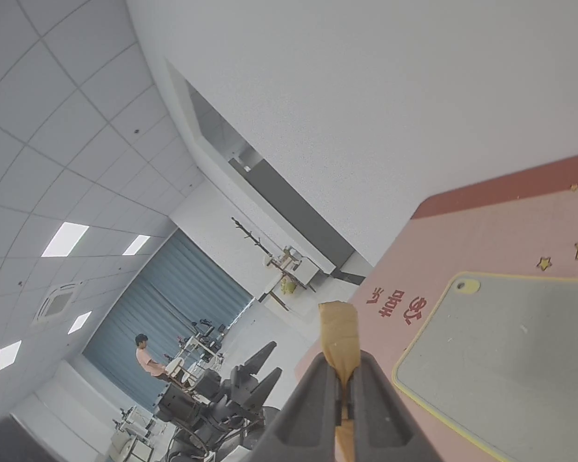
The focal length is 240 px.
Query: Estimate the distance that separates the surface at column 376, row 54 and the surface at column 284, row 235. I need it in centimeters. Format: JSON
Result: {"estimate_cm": 277.6}
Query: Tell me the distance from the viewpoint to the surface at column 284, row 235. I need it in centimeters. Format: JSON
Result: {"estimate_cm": 314.5}
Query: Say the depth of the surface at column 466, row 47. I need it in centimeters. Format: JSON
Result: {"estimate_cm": 26.5}
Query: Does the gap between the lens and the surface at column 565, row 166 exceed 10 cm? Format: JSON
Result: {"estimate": true}
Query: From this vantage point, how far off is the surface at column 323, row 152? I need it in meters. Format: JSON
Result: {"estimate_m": 0.904}
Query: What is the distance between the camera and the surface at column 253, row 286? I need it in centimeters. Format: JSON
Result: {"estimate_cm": 525.3}
